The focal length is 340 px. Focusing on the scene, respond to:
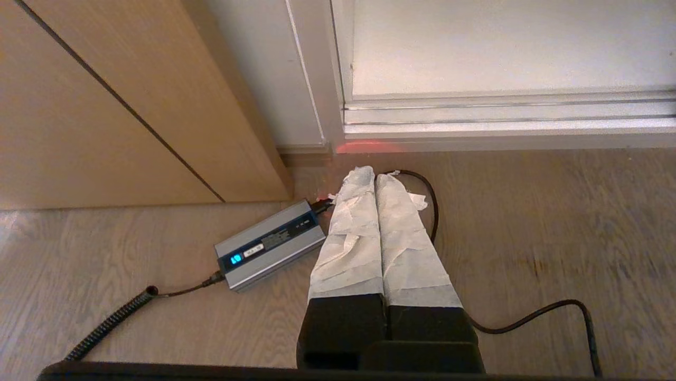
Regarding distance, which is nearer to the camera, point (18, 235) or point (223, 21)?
point (223, 21)

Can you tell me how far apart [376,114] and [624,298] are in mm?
624

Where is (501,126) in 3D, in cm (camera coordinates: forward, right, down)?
(75.8, 36.4, -15.2)

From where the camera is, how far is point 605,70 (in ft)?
2.553

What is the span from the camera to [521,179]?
2.564 feet

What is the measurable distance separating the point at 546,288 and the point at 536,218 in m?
0.149

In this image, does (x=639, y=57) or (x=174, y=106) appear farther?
(x=639, y=57)

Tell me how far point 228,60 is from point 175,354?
1.956 ft

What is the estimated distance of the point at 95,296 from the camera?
0.771 m

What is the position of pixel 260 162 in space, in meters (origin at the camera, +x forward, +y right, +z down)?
(0.636, -0.144, -0.062)

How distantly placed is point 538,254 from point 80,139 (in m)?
0.886

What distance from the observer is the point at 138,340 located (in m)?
0.722

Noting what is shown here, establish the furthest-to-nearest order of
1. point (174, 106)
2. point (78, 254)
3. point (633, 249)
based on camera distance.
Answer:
1. point (78, 254)
2. point (633, 249)
3. point (174, 106)

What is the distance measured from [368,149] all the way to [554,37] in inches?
20.88

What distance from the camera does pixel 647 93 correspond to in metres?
0.750

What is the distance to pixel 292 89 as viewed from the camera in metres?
0.642

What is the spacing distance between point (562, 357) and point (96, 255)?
1.019 meters

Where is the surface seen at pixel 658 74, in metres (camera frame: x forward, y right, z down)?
(0.758, 0.714, -0.269)

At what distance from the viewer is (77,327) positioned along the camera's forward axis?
749 millimetres

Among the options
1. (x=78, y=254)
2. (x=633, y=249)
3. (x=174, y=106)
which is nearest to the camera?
(x=174, y=106)

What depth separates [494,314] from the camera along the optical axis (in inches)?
26.44

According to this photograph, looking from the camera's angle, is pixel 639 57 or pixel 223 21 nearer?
pixel 223 21

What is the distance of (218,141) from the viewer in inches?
22.52
